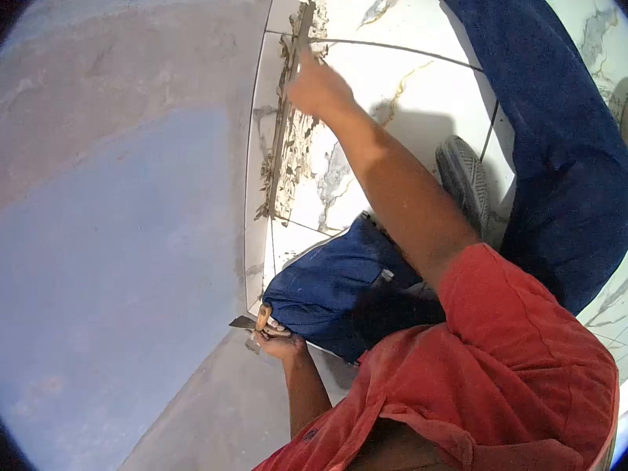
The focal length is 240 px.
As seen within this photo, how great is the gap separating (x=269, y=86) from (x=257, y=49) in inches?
3.10

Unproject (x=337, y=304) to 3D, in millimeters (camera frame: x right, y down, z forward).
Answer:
(46, 136, 461)

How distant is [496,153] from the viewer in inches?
11.09

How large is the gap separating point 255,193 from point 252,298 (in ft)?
1.32

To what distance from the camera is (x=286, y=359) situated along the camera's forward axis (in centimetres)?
47.3

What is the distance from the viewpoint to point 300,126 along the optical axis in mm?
422

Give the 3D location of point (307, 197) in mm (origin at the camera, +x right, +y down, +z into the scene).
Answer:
(-14, -79, 507)

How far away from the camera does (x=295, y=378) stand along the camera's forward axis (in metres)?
0.45

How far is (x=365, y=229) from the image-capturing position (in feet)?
1.46

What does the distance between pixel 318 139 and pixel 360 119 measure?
168 millimetres

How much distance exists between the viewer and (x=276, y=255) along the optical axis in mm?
667

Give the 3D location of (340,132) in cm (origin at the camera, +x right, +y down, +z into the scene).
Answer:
(3.2, -12.7, 27.8)

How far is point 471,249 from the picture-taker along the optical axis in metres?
0.20

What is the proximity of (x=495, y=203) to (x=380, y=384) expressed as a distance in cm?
33.9

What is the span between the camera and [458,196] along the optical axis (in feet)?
0.87

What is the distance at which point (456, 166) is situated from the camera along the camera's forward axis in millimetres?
246

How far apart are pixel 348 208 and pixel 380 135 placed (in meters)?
0.23
